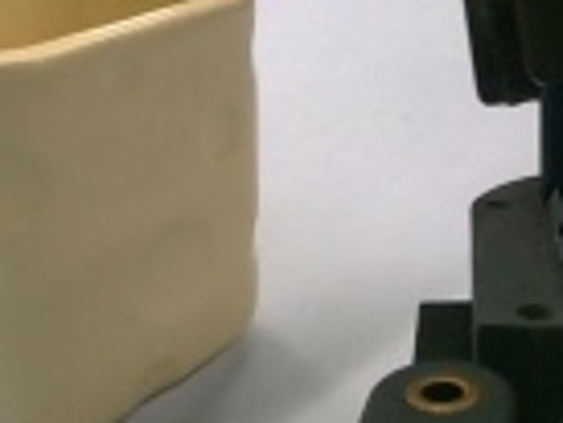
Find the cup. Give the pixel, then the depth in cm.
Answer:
(30,170), 20.0 cm

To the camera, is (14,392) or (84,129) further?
(14,392)

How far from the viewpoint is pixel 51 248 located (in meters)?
0.211

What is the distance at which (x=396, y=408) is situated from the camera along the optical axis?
6.9 centimetres

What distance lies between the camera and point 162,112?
21.6cm

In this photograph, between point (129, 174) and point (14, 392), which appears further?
point (14, 392)

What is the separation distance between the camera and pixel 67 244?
0.696 ft

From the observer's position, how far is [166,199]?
227 millimetres

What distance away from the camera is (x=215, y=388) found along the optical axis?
0.884 ft

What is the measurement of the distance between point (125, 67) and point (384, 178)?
182 millimetres

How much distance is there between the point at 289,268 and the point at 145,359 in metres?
0.083

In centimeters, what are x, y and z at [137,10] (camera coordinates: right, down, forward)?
(-3.7, -5.5, 26.3)

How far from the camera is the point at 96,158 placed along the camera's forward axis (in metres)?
0.206

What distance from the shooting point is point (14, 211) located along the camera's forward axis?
0.205 metres

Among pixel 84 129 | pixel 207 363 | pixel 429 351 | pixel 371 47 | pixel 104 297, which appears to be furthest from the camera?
pixel 371 47

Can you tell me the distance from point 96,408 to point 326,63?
0.858 feet

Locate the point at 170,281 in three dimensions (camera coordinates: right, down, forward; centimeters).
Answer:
(-2.7, 1.8, 24.0)

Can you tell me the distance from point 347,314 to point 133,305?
8.4 cm
